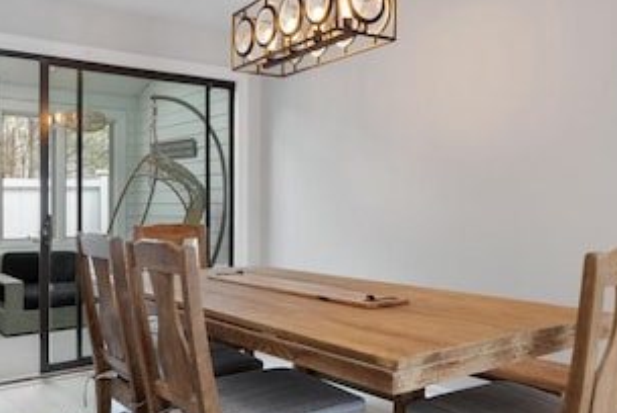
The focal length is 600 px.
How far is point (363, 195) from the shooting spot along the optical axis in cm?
406

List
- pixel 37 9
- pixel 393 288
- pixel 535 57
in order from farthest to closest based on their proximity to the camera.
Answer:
pixel 37 9 → pixel 535 57 → pixel 393 288

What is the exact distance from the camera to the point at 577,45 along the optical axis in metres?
2.99

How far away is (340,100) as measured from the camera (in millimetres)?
4239

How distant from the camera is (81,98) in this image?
13.2ft

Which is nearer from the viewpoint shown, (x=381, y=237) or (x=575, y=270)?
(x=575, y=270)

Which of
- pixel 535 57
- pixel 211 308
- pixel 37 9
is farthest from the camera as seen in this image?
pixel 37 9

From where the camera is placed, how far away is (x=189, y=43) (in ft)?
14.6

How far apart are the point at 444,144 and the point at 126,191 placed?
2.21m

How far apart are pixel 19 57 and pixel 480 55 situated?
2.75 meters

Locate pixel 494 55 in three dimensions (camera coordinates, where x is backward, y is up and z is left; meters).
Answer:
(-3.33, 0.79, -0.99)

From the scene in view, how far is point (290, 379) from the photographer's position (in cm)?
202

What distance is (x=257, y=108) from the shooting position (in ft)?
16.1

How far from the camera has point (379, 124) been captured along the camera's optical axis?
396 centimetres

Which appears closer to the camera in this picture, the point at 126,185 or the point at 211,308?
the point at 211,308

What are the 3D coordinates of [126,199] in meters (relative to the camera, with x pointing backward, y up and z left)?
(-4.27, 0.04, 1.30)

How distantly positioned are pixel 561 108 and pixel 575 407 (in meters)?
2.00

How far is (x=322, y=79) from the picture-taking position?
437cm

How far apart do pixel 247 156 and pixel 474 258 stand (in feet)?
6.89

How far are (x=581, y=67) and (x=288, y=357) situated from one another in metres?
2.18

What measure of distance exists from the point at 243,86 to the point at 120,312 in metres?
3.09

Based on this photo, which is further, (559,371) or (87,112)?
(87,112)

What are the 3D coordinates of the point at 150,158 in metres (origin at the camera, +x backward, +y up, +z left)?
(-4.44, 0.34, 1.17)
